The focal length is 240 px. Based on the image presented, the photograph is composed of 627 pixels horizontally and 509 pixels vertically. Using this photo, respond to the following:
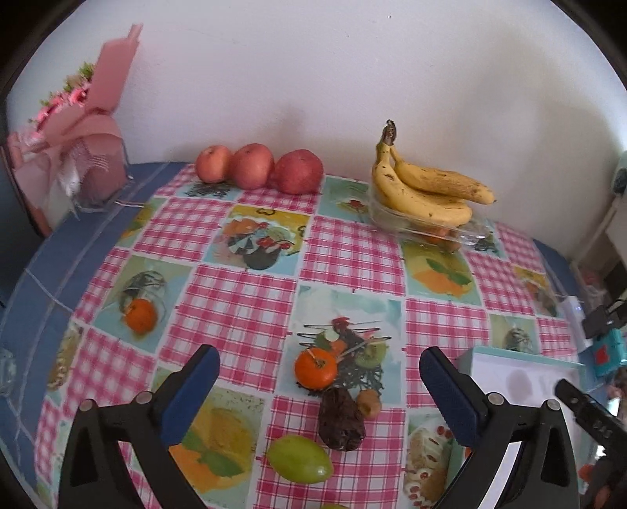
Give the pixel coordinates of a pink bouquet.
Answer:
[78,129]

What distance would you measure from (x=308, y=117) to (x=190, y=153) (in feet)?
0.891

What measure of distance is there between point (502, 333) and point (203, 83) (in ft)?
2.133

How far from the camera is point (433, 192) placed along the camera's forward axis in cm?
32.2

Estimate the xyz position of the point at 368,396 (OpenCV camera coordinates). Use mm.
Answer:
(43, 103, 184)

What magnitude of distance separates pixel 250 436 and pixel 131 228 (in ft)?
1.136

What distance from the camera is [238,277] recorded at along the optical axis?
0.265m

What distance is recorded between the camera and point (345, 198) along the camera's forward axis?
388 millimetres

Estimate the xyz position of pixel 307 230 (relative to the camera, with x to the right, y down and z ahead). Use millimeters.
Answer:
(-14, -60, 321)

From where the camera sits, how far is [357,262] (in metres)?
0.292

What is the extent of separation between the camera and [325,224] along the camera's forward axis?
336 mm

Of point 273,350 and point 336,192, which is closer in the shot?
point 273,350

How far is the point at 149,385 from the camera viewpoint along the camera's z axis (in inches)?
6.92

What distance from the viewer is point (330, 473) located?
5.51 inches

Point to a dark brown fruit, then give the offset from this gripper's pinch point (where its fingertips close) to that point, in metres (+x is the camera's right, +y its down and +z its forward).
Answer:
(340, 421), offset (0.018, 0.078, 0.031)

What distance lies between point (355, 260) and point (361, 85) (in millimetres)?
297

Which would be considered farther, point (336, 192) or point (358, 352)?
point (336, 192)

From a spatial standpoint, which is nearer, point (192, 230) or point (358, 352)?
point (358, 352)

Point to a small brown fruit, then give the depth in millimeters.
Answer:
[368,403], 178 millimeters

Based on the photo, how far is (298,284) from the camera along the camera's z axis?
26.6 centimetres

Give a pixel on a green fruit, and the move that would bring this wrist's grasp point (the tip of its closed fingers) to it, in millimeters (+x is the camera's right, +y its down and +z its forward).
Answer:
(300,458), offset (-12, 97, 6)

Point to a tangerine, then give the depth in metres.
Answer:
(316, 370), 0.186 metres
